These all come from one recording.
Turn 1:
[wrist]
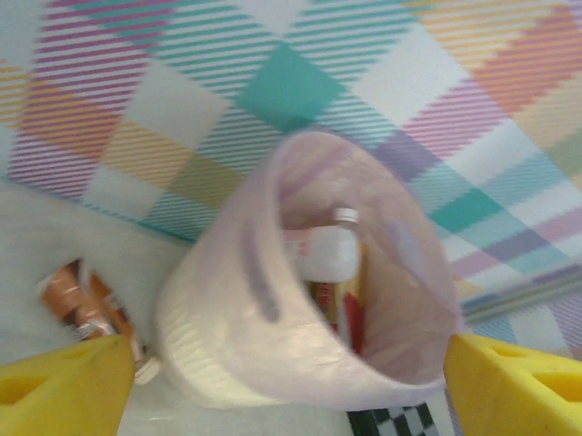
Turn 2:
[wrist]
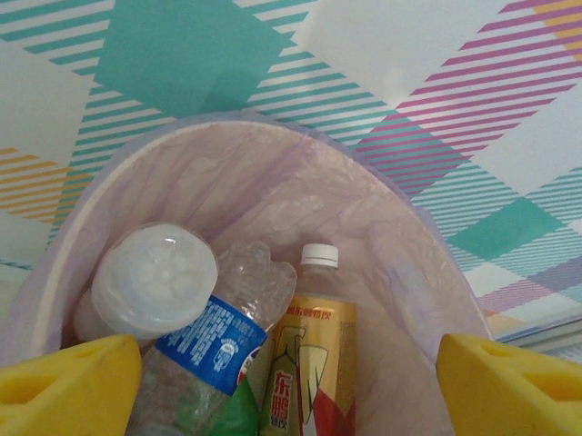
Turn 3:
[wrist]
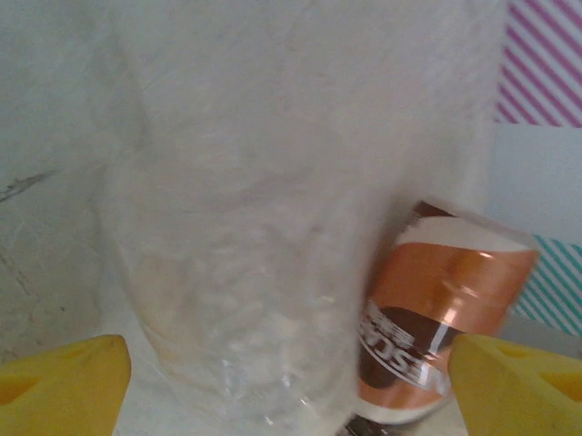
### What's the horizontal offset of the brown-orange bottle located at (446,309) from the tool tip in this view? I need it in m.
right: 0.065

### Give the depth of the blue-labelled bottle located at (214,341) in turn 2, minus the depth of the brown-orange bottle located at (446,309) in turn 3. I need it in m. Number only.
0.053

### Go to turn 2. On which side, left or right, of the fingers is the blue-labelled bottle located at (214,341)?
left

